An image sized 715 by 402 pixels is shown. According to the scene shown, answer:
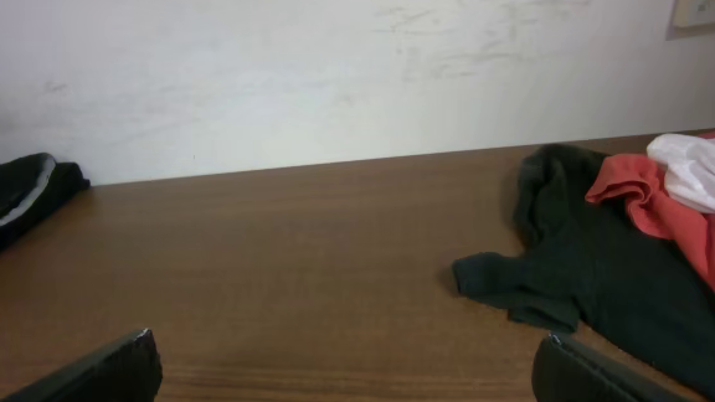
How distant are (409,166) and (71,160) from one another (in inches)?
22.80

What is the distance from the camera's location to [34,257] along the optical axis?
19.93 inches

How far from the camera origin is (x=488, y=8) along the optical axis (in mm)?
524

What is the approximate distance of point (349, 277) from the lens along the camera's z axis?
0.393 metres

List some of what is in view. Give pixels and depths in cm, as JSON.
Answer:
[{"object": "red shirt", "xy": [654, 199], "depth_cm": 38.5}, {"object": "white shirt", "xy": [711, 168], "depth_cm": 39.1}, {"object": "dark grey shirt", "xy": [586, 273], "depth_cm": 34.0}]

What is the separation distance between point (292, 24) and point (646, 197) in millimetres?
466

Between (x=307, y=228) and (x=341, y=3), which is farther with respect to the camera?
(x=341, y=3)

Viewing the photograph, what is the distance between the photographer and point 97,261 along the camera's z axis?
1.575 ft

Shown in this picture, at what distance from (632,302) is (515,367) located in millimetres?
111

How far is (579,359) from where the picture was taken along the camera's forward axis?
79 mm

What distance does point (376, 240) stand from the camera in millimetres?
443

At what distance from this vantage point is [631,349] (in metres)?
0.281

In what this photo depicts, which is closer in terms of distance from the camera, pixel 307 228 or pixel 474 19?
pixel 307 228

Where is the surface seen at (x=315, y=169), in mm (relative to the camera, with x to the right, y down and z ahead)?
(-66, -49, 632)

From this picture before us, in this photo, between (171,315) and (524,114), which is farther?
(524,114)

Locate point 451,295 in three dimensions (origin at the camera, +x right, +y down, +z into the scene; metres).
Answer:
(0.082, 0.083, 0.353)

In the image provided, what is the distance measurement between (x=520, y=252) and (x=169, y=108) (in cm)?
54.3

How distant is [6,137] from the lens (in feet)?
2.194
